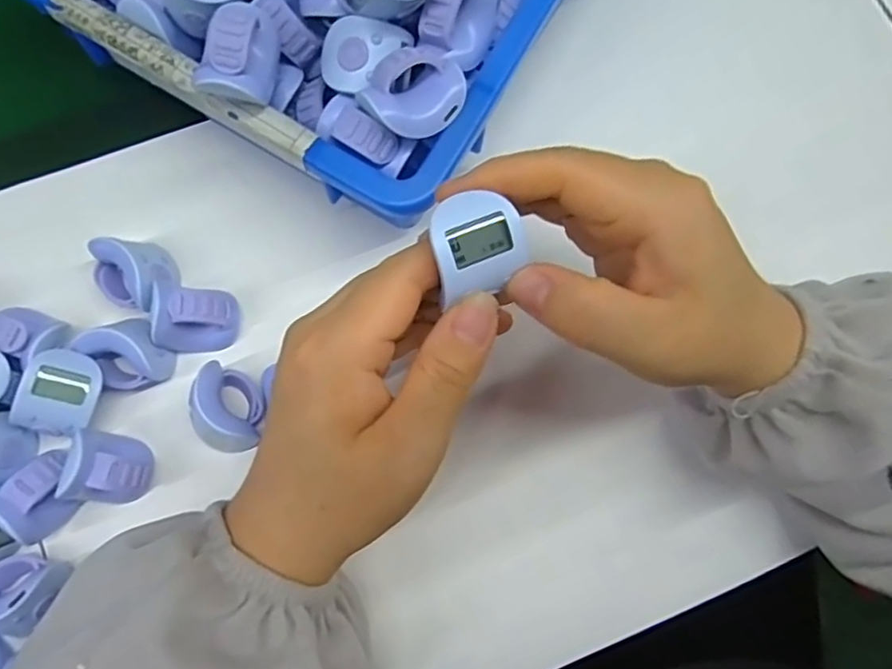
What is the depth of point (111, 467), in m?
0.258
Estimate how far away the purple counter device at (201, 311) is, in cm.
29.0
